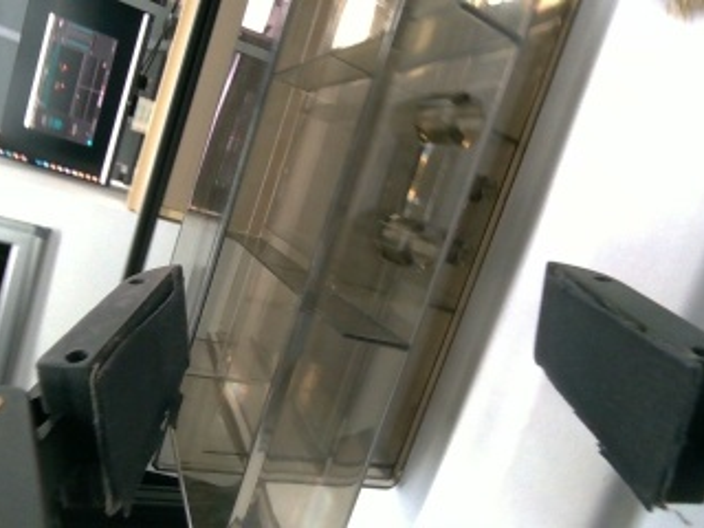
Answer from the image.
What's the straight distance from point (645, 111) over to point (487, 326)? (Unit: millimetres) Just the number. 89
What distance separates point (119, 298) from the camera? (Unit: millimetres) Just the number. 81
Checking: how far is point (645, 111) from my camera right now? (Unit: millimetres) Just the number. 155
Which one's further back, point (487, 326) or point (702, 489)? point (487, 326)
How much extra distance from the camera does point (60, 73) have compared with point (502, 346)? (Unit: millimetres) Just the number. 1280
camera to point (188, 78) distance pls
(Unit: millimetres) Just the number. 1060
